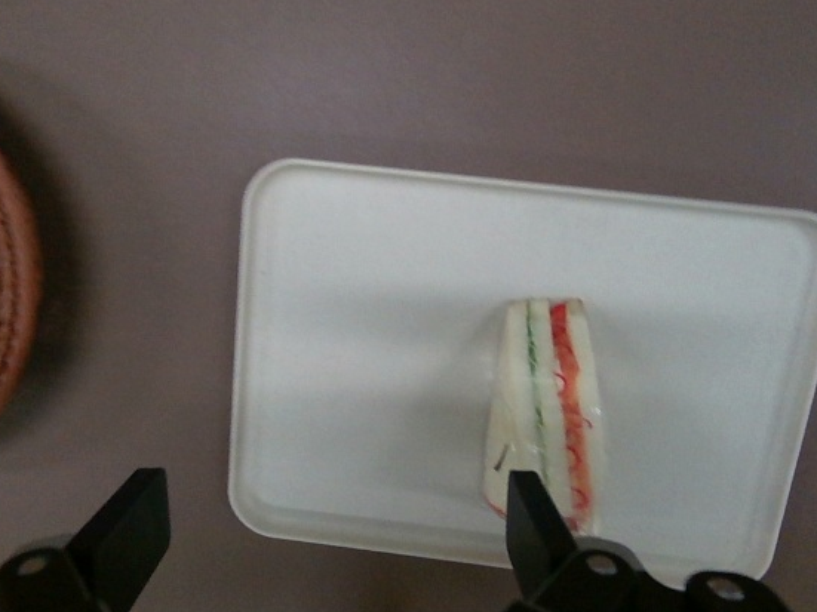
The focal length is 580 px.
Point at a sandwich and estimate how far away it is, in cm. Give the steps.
Position in the image: (549, 409)
Edges: (489, 408), (600, 419)
Size in the image = √((600 - 489)² + (419 - 408)²) = 112 px
Real size ≈ 6.9 cm
Depth = focal length · real size / size in the image = 580 · 6.9 / 112 = 35.7 cm
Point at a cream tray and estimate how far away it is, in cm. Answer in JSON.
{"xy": [352, 313], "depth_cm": 38.5}
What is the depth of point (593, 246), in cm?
36.5
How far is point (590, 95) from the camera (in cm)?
35.0
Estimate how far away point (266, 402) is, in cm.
40.1
